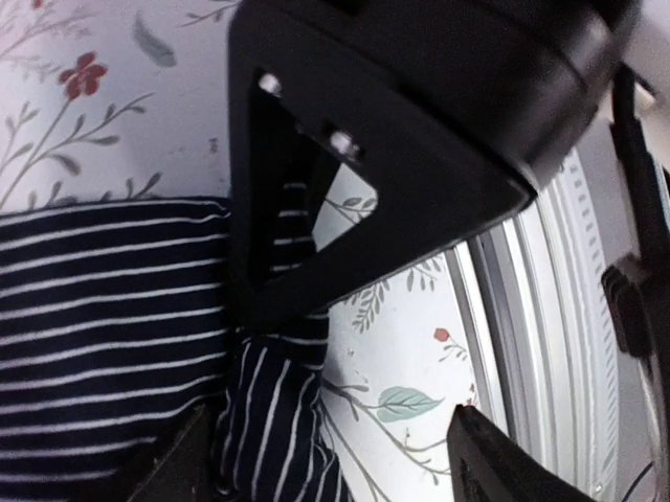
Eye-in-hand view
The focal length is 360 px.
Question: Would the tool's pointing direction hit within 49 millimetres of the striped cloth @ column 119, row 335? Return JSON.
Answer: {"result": false}

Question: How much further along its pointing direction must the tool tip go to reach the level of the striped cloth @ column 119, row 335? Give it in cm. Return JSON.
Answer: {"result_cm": 0.6}

